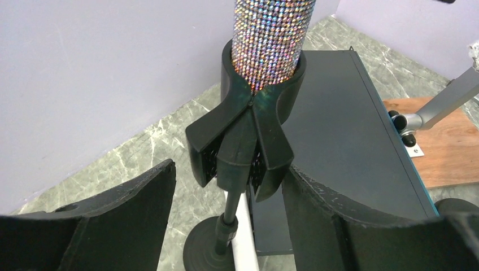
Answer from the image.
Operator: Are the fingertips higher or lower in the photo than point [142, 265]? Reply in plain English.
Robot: In the photo, the fingertips appear higher than point [142, 265].
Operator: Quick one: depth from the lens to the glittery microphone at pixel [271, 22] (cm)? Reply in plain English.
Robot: The depth of the glittery microphone is 11.0 cm.
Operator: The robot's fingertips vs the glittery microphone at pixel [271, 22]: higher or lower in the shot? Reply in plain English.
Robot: In the shot, the robot's fingertips appear lower than the glittery microphone at pixel [271, 22].
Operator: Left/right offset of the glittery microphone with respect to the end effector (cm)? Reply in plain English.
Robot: The off-center distance of the glittery microphone from the gripper centerline is 2.1 cm right.
